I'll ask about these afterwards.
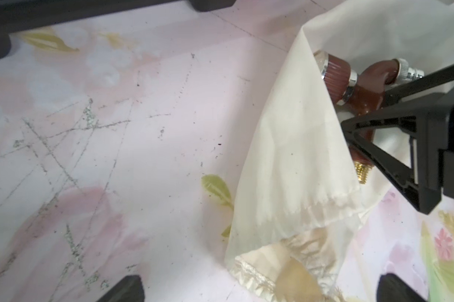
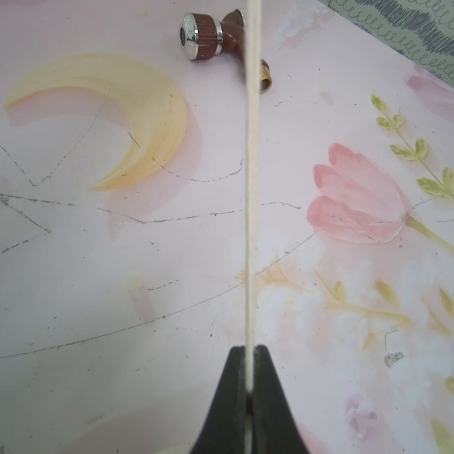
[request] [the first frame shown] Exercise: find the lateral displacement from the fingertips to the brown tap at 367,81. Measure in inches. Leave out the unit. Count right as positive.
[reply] 3.5
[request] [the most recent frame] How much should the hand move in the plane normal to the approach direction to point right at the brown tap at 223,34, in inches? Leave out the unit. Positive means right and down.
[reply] [-1.1, -4.6]
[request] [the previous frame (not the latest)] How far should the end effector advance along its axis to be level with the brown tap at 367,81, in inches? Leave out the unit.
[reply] 5.6
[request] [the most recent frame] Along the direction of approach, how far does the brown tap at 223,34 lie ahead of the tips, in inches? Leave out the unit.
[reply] 10.5
